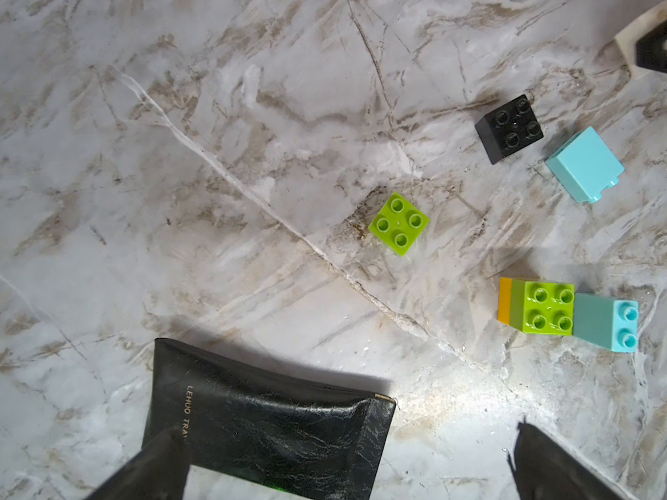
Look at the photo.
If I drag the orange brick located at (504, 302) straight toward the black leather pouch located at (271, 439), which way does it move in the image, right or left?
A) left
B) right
A
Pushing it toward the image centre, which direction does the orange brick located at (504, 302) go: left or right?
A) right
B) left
B
